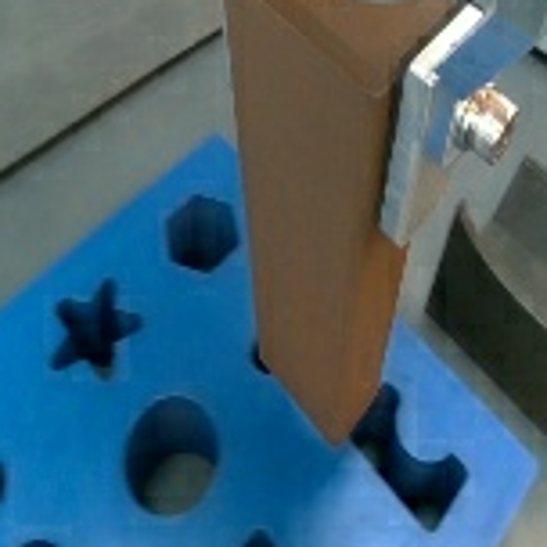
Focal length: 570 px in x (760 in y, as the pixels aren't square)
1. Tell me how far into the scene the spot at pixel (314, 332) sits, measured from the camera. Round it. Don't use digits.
Nineteen centimetres
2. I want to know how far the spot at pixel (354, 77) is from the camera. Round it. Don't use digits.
Twelve centimetres
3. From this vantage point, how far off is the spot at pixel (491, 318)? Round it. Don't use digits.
Thirty-one centimetres
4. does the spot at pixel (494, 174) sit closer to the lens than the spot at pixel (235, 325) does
No
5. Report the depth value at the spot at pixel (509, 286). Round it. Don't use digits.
Thirty centimetres
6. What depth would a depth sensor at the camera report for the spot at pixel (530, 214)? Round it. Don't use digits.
Thirty-seven centimetres
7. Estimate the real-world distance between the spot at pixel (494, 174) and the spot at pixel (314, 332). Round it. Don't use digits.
Twenty-eight centimetres
